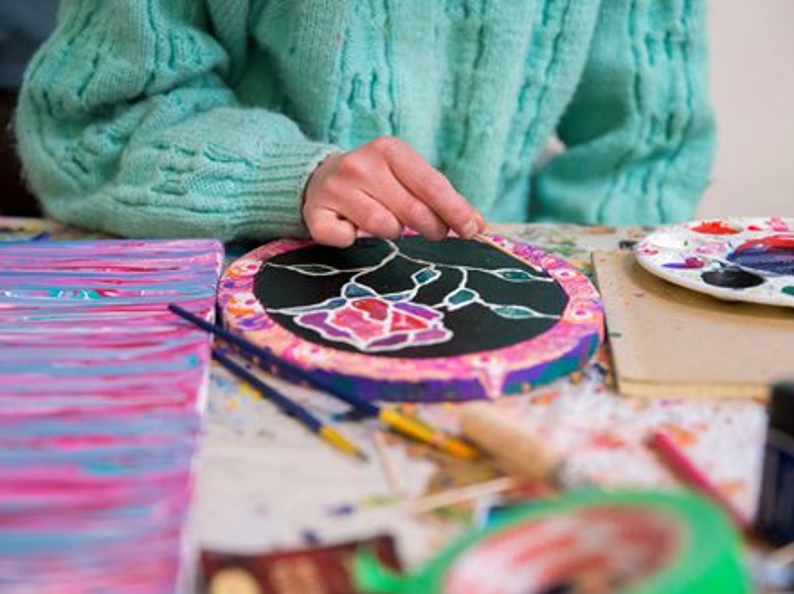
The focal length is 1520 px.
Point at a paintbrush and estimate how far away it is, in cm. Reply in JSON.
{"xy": [335, 391], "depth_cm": 71.7}
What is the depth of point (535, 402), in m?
0.727
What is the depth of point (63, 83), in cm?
98.3
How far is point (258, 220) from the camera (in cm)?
92.4
